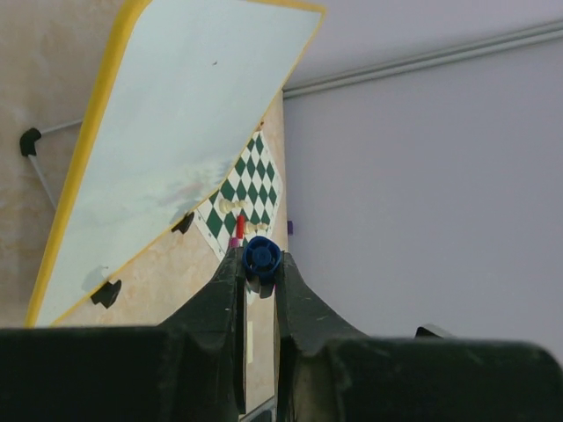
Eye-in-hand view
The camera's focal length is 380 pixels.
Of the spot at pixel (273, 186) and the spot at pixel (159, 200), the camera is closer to the spot at pixel (159, 200).
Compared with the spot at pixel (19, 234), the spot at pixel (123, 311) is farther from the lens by 10.0 centimetres.
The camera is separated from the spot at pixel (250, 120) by 45.3 centimetres.
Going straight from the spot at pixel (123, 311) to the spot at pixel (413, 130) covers 75.6 centimetres.
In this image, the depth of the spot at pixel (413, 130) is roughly 90.3 centimetres.
